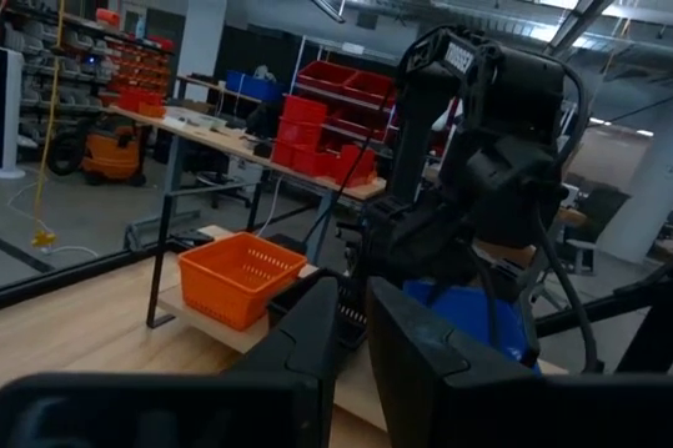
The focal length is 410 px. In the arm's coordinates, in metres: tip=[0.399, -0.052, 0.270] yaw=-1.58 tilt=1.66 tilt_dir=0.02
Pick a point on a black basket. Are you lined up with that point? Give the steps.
Black basket: pixel (280, 301)
Spot straight below the gripper: below the image
Offset right in the image ≈ -0.006 m
Offset up in the image ≈ 0.331 m
Image right, in the arm's axes = (cos(yaw), sin(yaw)) = (cos(-1.58), sin(-1.58)) = (-0.009, -1.000)
Image up, in the arm's axes = (-sin(yaw), cos(yaw)) = (1.000, -0.009)
Move = offset right · image right + offset up · image up = -0.006 · (-0.009, -1.000) + 0.331 · (1.000, -0.009) = (0.331, 0.003) m
New position = tip + move = (0.399, -0.052) + (0.331, 0.003) = (0.730, -0.049) m
Distance to move = √(0.331² + 0.003²) = 0.331 m
Lined up (within 0.02 m)? 0.331 ≥ 0.02, so no
